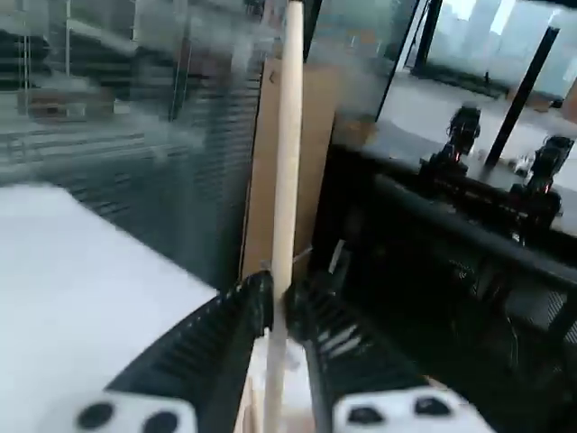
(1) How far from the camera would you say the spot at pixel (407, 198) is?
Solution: 0.554 meters.
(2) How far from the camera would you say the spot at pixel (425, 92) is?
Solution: 1.961 meters.
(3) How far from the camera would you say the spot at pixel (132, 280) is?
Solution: 0.511 meters.
